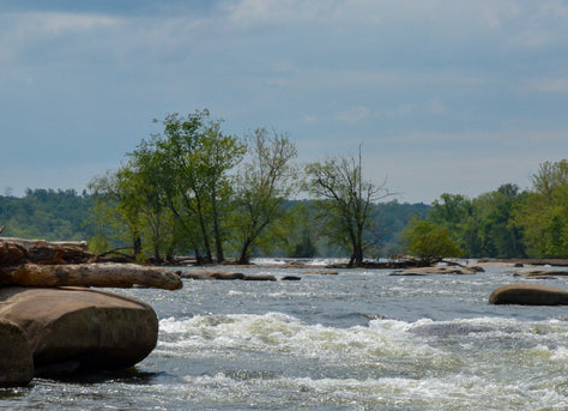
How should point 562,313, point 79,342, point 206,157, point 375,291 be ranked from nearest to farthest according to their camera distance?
point 79,342 < point 562,313 < point 375,291 < point 206,157

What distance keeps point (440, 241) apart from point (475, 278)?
27402mm

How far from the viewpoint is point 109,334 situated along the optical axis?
13191 millimetres

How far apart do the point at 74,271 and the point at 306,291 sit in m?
20.1

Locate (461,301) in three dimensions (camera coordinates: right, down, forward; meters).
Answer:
(5.22, 2.81, 30.04)

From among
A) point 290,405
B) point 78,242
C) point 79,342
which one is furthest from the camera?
point 78,242

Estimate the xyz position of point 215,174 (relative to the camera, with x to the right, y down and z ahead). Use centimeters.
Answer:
(-506, -229, 7708)

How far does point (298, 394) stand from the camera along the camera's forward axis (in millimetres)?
11559

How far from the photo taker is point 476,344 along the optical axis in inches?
678

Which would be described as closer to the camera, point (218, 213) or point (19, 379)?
point (19, 379)

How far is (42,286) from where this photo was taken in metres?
14.5

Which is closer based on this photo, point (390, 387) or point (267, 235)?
point (390, 387)

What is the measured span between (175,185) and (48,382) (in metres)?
65.2

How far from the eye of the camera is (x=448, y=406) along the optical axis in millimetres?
10698

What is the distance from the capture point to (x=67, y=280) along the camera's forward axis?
50.4 ft

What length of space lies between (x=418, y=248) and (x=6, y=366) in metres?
64.4

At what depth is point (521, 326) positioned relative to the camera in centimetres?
1972

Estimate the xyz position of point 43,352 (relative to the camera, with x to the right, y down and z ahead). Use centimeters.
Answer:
(-289, 178, 1270)

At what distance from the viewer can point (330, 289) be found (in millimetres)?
37021

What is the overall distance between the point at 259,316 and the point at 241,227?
57.0 m

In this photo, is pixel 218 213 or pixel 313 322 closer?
pixel 313 322

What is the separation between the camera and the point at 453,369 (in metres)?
14.0

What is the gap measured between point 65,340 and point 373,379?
3.82 metres
